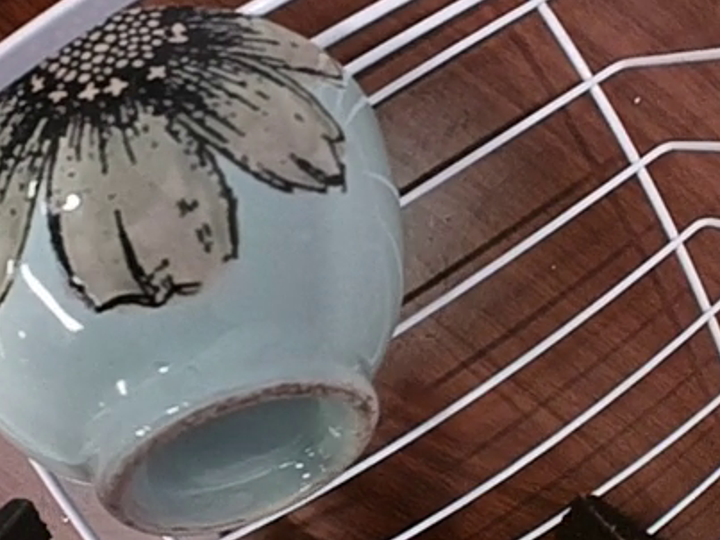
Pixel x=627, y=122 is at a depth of 208 millimetres.
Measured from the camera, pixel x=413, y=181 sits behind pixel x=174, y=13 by 100 millimetres.
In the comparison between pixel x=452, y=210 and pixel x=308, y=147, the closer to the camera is pixel x=308, y=147.
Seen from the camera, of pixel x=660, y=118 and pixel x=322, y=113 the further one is pixel x=660, y=118.
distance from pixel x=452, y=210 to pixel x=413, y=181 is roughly 16 millimetres
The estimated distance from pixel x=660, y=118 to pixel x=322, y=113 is 162 millimetres.
